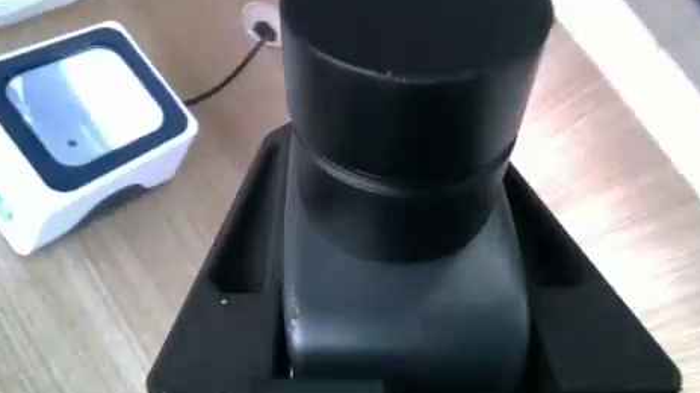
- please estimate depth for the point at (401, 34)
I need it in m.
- Roughly 0.056 meters from the viewpoint.
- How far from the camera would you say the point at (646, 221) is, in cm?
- About 41.5 centimeters.
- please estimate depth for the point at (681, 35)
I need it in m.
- I'd say 0.259 meters.
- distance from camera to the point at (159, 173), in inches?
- Depth: 12.1 inches.
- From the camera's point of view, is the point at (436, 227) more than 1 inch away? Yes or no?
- Yes.
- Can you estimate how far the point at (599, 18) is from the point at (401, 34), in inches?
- approx 9.1 inches
